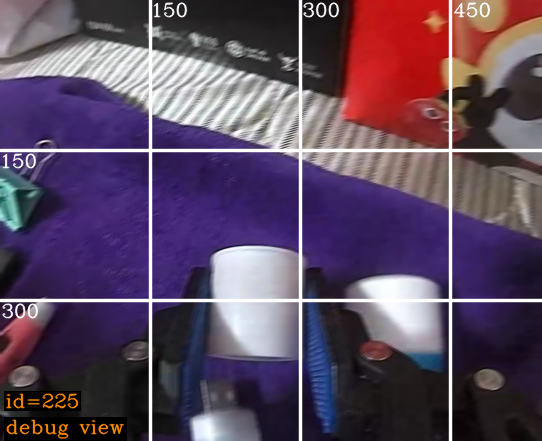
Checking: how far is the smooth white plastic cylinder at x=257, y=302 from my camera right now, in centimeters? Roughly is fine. 10 centimetres
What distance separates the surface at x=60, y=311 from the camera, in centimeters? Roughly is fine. 15 centimetres
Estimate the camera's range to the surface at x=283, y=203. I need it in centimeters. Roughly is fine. 15 centimetres
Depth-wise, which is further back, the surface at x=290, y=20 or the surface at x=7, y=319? The surface at x=290, y=20
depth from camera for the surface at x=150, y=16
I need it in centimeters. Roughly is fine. 21 centimetres
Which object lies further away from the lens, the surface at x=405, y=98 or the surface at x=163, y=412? The surface at x=405, y=98
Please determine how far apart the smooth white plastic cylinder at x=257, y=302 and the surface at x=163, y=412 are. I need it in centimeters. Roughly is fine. 4 centimetres
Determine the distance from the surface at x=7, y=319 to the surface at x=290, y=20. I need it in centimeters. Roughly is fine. 21 centimetres
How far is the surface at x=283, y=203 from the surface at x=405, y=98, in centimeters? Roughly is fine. 8 centimetres
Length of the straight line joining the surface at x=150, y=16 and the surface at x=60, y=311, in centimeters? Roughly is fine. 19 centimetres
